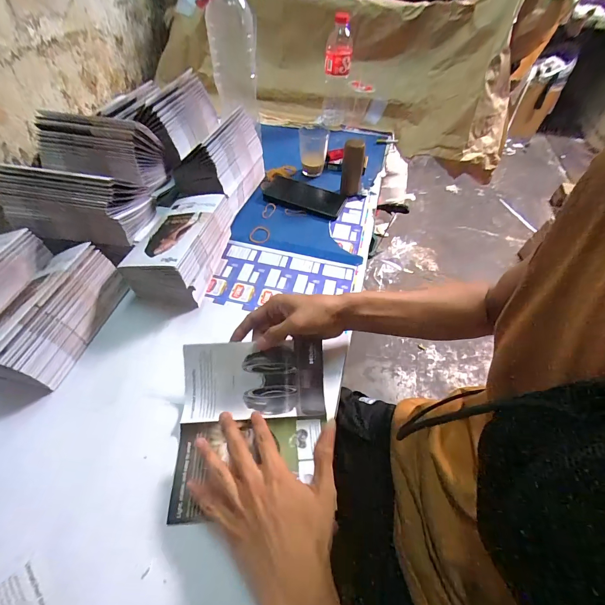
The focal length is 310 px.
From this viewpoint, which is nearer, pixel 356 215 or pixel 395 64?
pixel 356 215

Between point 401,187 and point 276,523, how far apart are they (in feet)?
5.854

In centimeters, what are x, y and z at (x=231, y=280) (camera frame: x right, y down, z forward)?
(-12.0, -3.7, 52.0)

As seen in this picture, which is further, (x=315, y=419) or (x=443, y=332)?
(x=443, y=332)

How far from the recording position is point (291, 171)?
0.726 metres

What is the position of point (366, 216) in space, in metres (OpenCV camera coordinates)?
(0.129, -0.173, 0.624)

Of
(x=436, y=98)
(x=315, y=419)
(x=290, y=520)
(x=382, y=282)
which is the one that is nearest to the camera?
(x=290, y=520)

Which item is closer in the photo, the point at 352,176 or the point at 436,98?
the point at 352,176

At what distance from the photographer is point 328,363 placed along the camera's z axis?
44.7cm

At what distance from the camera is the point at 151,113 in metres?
0.533

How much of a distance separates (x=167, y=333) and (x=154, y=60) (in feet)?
3.013

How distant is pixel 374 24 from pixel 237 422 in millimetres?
960

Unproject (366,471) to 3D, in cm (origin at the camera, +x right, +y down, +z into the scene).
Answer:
(10.5, 28.0, 51.2)

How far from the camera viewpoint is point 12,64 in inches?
21.36

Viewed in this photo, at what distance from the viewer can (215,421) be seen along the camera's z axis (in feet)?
1.224

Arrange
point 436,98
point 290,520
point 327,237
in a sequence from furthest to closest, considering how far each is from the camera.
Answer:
1. point 436,98
2. point 327,237
3. point 290,520

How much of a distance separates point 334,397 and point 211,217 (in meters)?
0.323

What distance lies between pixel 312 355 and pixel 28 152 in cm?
67.5

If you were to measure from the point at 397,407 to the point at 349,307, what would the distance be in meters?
0.267

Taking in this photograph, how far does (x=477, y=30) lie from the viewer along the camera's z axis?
72.7cm

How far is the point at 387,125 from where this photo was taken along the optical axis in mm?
870

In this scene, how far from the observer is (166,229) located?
479 millimetres

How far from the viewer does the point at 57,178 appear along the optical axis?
1.415 ft
